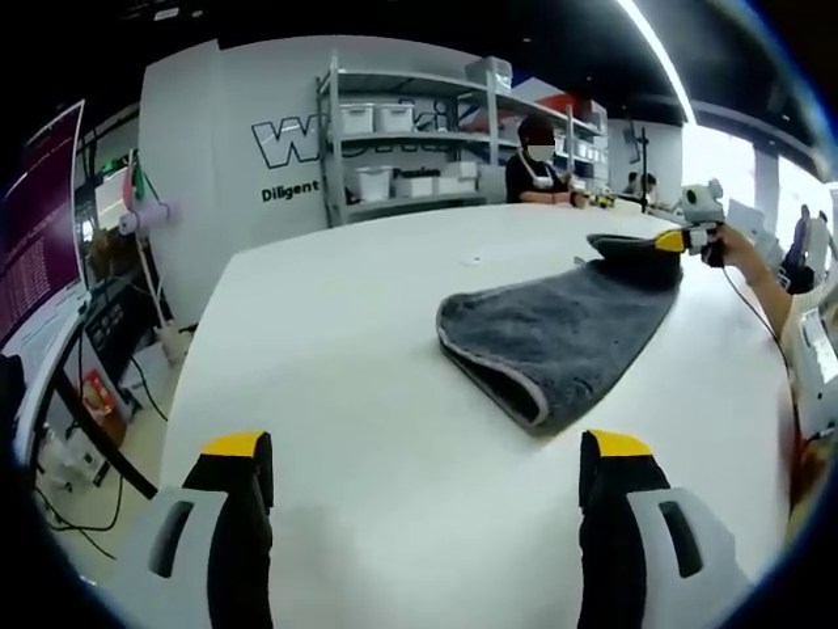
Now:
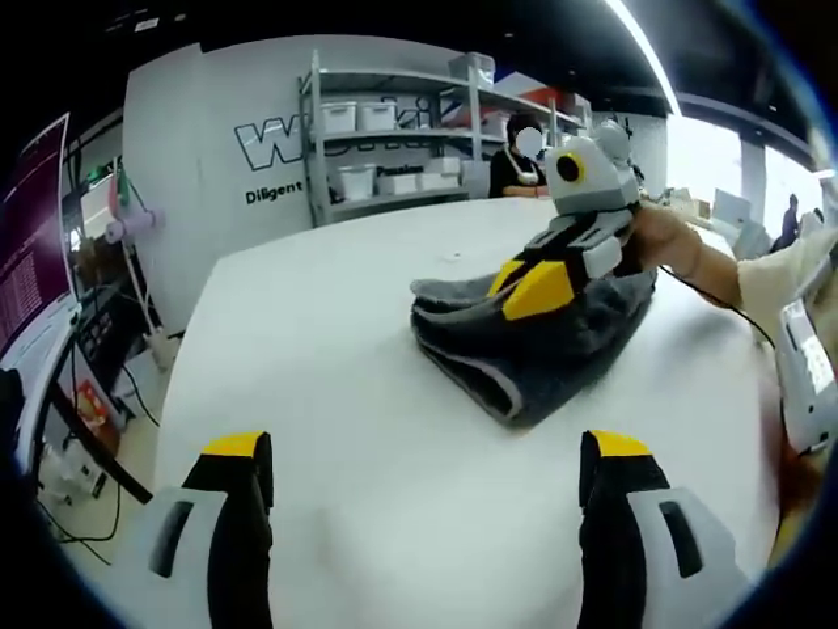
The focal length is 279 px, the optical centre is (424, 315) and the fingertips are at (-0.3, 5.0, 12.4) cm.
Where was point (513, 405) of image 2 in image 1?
[540, 412]
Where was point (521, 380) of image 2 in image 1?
[547, 386]
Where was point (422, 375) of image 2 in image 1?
[444, 380]
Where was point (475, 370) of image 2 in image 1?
[502, 375]
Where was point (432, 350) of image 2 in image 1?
[457, 355]
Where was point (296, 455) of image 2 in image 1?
[302, 453]
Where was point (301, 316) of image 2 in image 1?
[318, 315]
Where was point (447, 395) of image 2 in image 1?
[469, 400]
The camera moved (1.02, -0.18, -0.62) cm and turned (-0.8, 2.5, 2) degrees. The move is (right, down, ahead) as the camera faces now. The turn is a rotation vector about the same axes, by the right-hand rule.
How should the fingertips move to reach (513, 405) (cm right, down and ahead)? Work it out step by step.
Match in image 1: (540, 412)
Lens distortion: too large to triangulate
Estimated depth ≈ 16.4 cm
Right of the camera ≈ 5.7 cm
Down from the camera ≈ 5.7 cm
Offset = (right, down, depth) - fingertips = (5.7, 5.7, 16.4) - (-0.3, 5.0, 12.4) = (6.0, 0.7, 4.0) cm
Between the fingers? no
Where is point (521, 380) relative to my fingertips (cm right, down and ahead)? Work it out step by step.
Match in image 1: (547, 386)
Lens distortion: too large to triangulate
Estimated depth ≈ 18.3 cm
Right of the camera ≈ 6.8 cm
Down from the camera ≈ 4.6 cm
Offset = (right, down, depth) - fingertips = (6.8, 4.6, 18.3) - (-0.3, 5.0, 12.4) = (7.1, -0.4, 5.9) cm
Between the fingers? no
